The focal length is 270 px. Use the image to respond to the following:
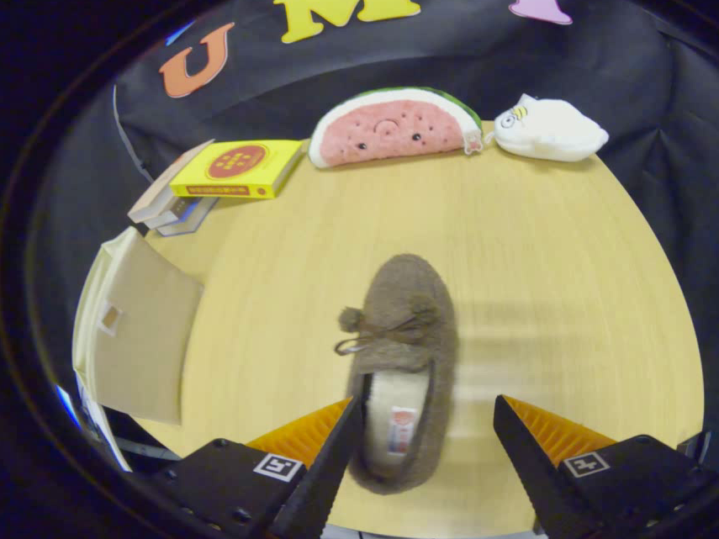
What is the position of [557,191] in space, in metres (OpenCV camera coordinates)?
(0.284, -0.143, 0.310)

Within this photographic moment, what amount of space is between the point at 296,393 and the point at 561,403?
0.874 ft

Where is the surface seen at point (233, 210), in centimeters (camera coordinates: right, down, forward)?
(-28.5, -14.4, 53.2)

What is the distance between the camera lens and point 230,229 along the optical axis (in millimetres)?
489

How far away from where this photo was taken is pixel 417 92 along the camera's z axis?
34.8 cm

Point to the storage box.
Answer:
(137,336)

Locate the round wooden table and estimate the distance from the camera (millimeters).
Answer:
(544, 253), 260 millimeters

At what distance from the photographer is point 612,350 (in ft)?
0.557

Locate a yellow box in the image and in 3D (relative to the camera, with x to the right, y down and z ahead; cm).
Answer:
(238, 168), at (-27.4, -24.0, 49.5)

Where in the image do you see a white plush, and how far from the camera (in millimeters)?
[549, 129], 287 millimeters

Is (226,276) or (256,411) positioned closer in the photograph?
(256,411)

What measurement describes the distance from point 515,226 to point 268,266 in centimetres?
34.4

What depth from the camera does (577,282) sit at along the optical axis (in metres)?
0.226

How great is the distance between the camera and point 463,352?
0.755 feet

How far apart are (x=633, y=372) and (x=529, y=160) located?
418mm

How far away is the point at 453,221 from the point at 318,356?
0.249 meters

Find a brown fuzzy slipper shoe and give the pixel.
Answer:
(403, 345)

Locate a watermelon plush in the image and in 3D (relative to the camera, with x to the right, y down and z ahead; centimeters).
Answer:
(391, 128), at (3.4, -26.3, 38.2)

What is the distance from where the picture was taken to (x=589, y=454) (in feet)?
0.141

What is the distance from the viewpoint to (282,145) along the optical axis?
0.546 m

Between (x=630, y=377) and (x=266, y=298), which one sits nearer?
(x=630, y=377)

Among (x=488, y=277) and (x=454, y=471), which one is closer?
(x=454, y=471)

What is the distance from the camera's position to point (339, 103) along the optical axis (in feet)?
2.034
